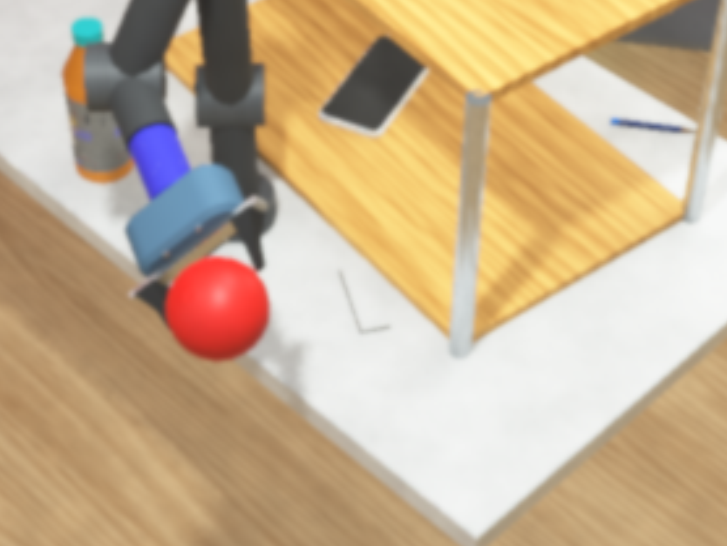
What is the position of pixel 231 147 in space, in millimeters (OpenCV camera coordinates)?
(-121, -115, 1592)

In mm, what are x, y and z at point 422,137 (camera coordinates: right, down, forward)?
(59, -137, 1753)

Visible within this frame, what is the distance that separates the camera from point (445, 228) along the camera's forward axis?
166.4cm

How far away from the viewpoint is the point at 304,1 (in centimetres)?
190.5

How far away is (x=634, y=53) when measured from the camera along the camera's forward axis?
2838mm

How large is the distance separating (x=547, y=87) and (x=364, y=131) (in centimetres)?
21.4

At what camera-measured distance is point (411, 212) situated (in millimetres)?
1678

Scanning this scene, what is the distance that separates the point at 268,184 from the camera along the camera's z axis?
167.2cm

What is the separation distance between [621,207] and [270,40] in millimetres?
431

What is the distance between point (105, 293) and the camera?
2461 mm

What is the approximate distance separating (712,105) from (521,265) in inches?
8.97

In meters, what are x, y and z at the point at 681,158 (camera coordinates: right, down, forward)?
(0.320, -0.116, 1.753)

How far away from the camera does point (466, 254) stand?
1.469m

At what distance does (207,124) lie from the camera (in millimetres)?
1564

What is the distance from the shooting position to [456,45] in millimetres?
1398
